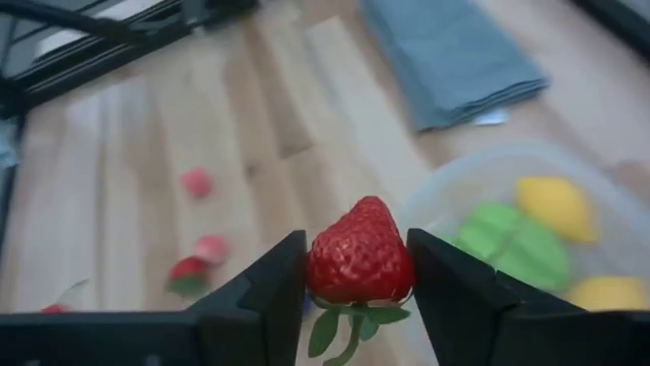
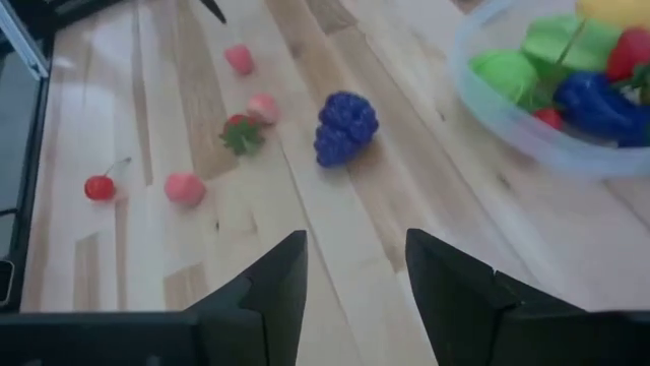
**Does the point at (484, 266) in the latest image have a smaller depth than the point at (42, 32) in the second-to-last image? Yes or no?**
yes

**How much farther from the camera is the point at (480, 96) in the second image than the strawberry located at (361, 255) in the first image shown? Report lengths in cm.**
13.6 cm

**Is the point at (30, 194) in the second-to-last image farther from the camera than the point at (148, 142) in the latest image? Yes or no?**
yes

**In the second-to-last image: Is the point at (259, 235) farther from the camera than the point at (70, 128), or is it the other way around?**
the point at (70, 128)

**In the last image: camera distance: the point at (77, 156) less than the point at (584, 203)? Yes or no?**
no

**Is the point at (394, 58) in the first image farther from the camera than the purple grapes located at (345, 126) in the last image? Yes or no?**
yes

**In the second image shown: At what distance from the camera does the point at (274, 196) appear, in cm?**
~28.6 cm

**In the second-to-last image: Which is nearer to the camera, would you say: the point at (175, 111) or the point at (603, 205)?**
the point at (603, 205)

